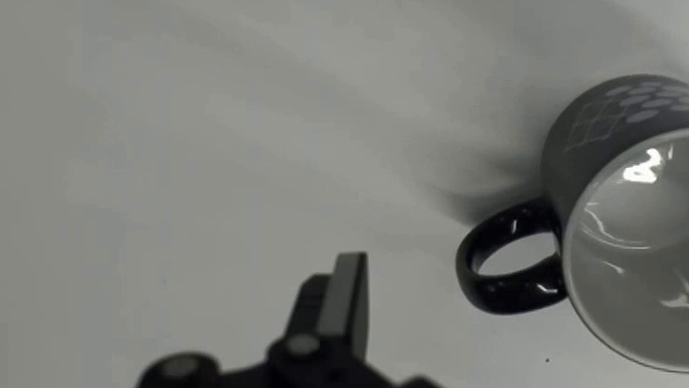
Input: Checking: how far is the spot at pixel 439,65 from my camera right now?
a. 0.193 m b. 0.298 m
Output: b.
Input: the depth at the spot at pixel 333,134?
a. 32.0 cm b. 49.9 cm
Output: a.
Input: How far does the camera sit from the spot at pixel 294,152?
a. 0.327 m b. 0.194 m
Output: a.
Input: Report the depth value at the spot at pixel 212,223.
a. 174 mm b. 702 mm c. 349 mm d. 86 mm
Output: c.
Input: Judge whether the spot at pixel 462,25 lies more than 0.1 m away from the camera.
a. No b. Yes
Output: b.
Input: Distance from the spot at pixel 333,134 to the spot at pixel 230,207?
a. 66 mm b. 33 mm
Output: a.
